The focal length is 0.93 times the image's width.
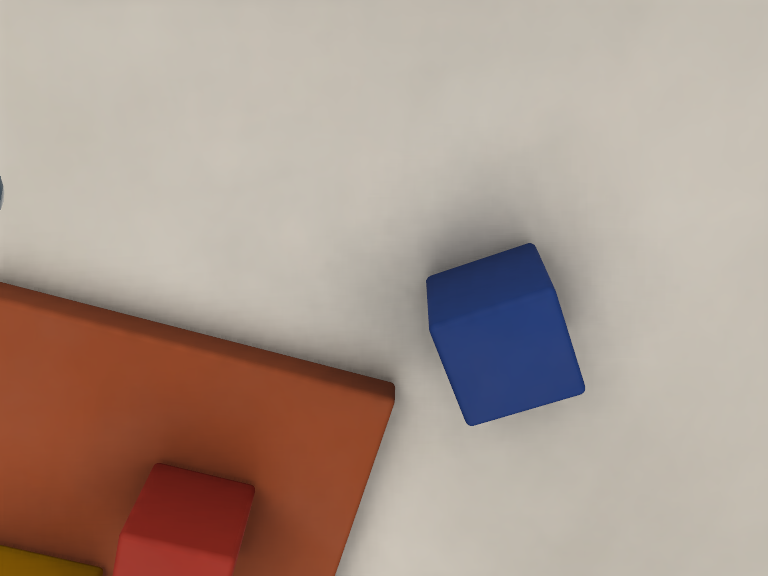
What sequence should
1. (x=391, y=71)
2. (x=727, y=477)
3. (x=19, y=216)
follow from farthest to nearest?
(x=727, y=477) > (x=19, y=216) > (x=391, y=71)

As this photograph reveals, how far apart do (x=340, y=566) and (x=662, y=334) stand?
151 millimetres

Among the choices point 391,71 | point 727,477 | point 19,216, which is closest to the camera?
point 391,71

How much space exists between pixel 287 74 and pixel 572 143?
0.279 feet

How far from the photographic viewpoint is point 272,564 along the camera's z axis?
267mm

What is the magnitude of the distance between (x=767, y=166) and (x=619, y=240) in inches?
1.84

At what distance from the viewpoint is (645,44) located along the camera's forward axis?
0.199 metres

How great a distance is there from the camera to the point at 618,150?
0.212 m

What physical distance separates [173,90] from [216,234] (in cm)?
4.5

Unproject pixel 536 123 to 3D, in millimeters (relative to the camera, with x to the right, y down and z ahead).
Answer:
(44, -48, 209)

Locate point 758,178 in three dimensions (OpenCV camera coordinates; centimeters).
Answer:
(11.1, -3.3, 21.4)

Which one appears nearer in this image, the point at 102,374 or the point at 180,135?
the point at 180,135

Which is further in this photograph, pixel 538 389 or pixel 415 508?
pixel 415 508

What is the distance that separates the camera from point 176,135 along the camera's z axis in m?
0.213

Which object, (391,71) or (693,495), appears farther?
(693,495)

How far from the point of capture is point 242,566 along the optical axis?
0.268 m

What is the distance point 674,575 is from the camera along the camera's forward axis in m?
0.280

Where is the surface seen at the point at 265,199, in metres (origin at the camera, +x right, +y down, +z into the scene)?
(-0.036, -0.027, 0.221)

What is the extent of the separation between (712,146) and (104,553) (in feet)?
0.822

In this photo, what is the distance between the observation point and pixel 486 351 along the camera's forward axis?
0.200m

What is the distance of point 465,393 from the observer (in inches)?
8.10

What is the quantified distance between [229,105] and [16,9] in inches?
2.47

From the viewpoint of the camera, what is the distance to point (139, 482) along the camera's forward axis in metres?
0.253
